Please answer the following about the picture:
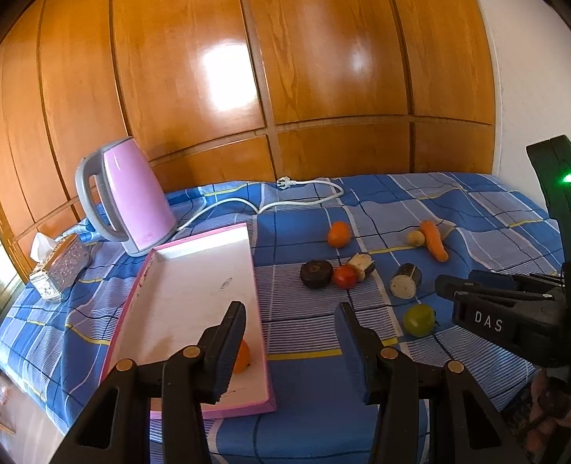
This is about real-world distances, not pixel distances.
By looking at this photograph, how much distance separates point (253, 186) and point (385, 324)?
1.496 feet

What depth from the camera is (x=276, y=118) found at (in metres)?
0.522

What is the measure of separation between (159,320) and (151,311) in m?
0.028

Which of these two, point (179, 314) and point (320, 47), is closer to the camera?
point (179, 314)

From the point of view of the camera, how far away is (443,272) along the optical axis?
251 millimetres

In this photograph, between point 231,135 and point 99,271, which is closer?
point 99,271

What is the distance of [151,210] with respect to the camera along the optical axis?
0.414 m

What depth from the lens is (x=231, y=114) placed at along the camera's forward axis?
511 millimetres

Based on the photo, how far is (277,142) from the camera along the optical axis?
558 mm

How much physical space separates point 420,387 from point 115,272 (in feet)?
1.717

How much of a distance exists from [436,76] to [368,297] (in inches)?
25.11

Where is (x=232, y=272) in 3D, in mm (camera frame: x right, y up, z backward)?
(-76, -57, -323)

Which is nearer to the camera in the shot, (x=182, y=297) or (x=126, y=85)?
(x=182, y=297)

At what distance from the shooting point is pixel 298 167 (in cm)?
58.9

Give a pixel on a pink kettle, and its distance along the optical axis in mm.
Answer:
(129, 201), 376 mm

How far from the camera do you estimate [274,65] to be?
0.452 meters

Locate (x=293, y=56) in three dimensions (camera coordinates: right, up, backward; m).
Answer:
(0.018, 0.420, -0.440)

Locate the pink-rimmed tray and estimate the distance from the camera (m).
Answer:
[200,281], 0.317 m

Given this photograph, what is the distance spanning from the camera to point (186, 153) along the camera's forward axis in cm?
55.4
